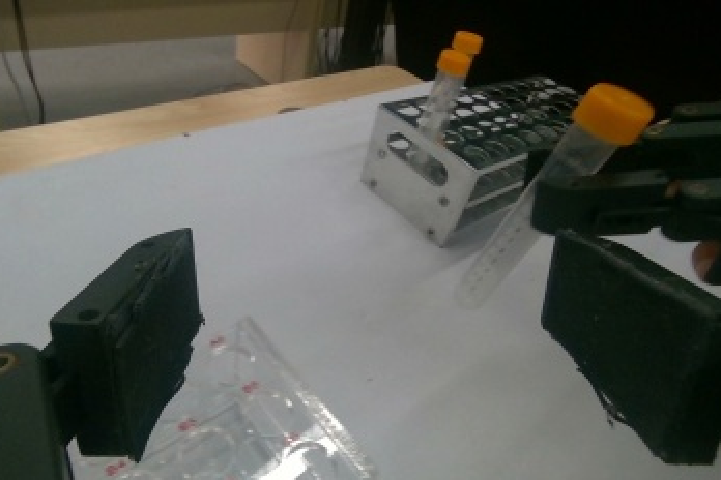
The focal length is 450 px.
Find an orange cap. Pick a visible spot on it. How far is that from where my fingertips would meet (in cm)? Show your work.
Where the fingertips would meet: at (362, 277), depth ≈ 11.4 cm
Orange cap: at (614, 112), depth ≈ 14.1 cm
Forward = object depth − fingertip depth = 14.1 − 11.4 = 2.7 cm
Right of the fingertips ≈ 8.2 cm
Down from the fingertips ≈ -5.0 cm
Total distance = √(forward² + right² + down²) = √(2.7² + 8.2² + (-5.0)²) = 10.0 cm
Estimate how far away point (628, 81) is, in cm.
92.3
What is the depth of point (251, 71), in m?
2.216
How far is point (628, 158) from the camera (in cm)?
17.5
